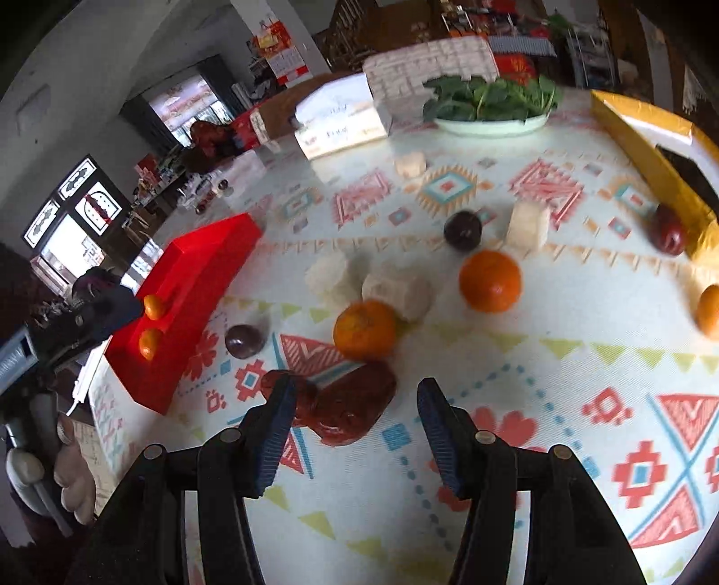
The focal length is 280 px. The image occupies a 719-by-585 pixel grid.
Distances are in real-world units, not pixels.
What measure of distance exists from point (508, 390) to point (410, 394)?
0.050m

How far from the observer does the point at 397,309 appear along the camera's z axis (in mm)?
143

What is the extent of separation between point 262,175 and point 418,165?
1.224 feet

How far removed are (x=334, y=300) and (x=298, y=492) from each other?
11.5cm

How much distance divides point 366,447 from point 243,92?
7057mm

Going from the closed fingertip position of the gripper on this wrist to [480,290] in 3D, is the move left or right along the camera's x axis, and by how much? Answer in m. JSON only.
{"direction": "right", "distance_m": 0.061}

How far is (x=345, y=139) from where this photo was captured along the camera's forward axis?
0.359 m

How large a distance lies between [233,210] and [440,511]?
1.624ft

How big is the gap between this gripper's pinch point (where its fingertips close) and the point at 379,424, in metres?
0.025

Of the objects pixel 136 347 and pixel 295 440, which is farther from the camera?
pixel 136 347

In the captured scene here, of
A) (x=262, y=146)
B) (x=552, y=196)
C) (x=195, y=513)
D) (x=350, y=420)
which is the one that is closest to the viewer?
(x=350, y=420)

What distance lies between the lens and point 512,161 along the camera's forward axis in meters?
0.210

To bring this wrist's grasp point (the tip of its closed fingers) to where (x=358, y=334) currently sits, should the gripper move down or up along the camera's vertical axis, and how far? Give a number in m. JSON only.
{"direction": "up", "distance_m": 0.025}

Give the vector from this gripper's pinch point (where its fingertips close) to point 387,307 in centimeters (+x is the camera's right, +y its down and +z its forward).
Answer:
(1.5, -3.8, 1.3)

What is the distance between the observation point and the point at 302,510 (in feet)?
0.387

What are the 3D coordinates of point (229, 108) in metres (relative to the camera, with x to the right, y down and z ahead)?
(-2.771, -4.455, 4.391)

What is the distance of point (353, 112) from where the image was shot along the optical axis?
0.325 m

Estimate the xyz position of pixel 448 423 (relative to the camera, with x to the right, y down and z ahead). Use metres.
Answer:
(0.031, 0.038, 0.083)

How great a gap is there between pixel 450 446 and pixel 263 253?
0.871ft

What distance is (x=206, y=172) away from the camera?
9.608 feet

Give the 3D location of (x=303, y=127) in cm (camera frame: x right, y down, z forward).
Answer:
(-8.4, -29.6, 36.9)

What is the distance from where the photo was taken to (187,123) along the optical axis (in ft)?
12.703

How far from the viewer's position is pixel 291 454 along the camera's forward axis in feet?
0.460

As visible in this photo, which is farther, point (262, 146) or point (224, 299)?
point (262, 146)

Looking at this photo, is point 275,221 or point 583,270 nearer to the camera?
point 583,270

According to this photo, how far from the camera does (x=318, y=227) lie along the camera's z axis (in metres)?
0.264

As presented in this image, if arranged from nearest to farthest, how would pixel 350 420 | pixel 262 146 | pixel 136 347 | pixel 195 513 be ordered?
pixel 350 420 < pixel 195 513 < pixel 136 347 < pixel 262 146
